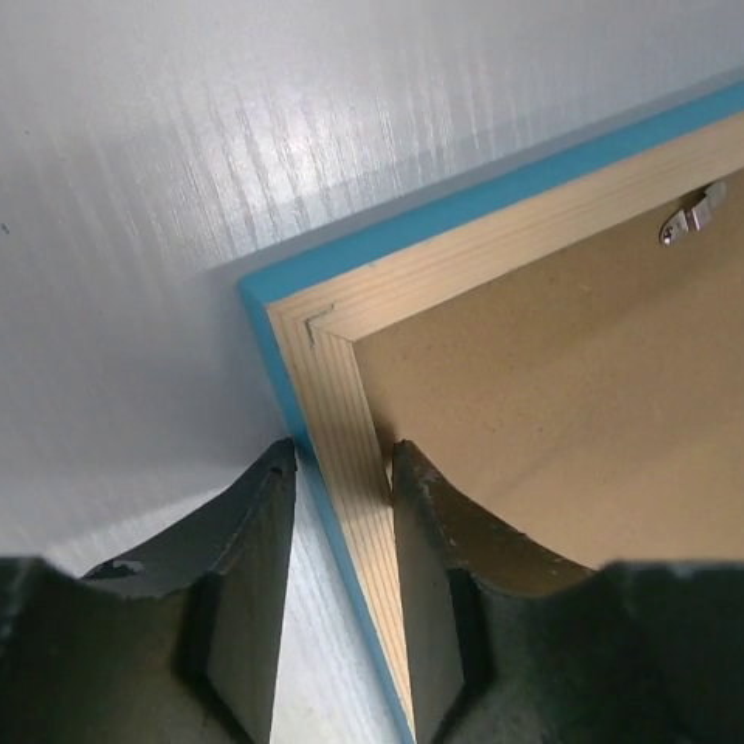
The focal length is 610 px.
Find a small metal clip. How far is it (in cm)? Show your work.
Pixel: (693, 217)
Edges: (661, 243), (725, 189)
Size in pixels = √((725 - 661)² + (243 - 189)²) = 84 px
Physical size ≈ 2.4 cm
Distance = focal length · physical size / size in pixels = 610 · 2.4 / 84 = 17.4 cm
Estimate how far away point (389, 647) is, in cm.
17.9
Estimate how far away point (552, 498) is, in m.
0.20
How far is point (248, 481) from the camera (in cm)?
11.2
